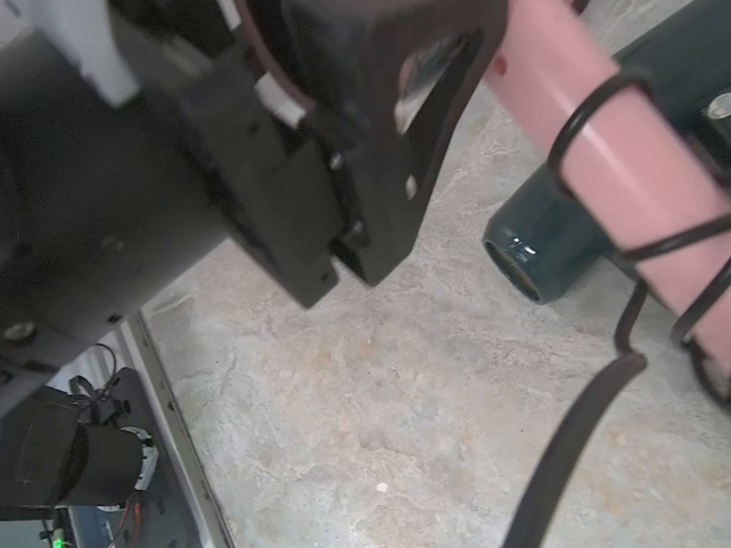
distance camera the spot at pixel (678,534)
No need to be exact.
approx. 22 centimetres
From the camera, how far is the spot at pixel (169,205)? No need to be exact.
approx. 12 centimetres
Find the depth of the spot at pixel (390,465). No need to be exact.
approx. 33 centimetres
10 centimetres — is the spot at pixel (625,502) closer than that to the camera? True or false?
false
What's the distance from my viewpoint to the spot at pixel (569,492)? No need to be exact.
approx. 26 centimetres
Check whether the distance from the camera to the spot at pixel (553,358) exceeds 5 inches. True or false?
true
